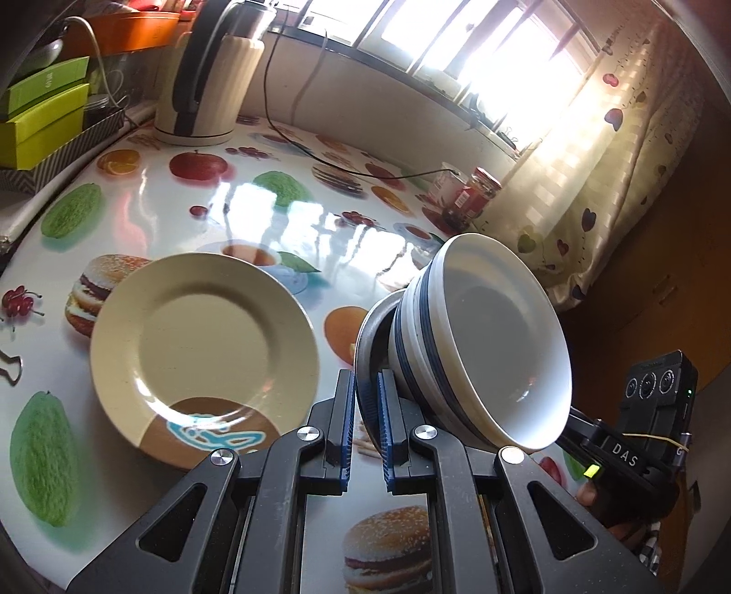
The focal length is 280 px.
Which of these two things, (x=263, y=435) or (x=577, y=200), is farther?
(x=577, y=200)

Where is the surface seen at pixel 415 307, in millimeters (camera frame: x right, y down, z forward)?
(20, 0, 105)

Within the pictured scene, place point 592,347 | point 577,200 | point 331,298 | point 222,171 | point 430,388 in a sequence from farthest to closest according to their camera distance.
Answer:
point 592,347, point 577,200, point 222,171, point 331,298, point 430,388

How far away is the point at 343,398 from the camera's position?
9.7 cm

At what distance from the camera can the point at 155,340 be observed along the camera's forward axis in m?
0.136

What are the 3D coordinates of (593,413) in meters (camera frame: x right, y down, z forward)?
(0.873, 0.405, 0.736)

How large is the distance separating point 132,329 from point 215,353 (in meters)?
0.058

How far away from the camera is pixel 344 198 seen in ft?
1.301

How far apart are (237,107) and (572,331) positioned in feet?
4.078

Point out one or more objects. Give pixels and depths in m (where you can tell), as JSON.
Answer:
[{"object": "cream plate", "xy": [203, 351], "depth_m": 0.152}, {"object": "table", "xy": [255, 220], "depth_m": 0.275}, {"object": "ribbed cream electric kettle", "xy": [205, 87]}, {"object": "grey metal plate", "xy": [367, 338], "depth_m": 0.127}, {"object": "glass jar", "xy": [471, 198]}, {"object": "barred window", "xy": [479, 50]}]

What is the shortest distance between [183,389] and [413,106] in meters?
0.680

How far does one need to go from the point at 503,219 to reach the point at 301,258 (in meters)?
0.589

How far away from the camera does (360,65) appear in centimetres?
43.3

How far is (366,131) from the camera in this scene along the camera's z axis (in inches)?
22.26

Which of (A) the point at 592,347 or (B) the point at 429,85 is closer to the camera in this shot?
(B) the point at 429,85

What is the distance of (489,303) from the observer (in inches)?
6.00

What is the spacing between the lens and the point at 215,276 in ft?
0.589

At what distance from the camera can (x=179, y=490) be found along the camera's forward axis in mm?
49
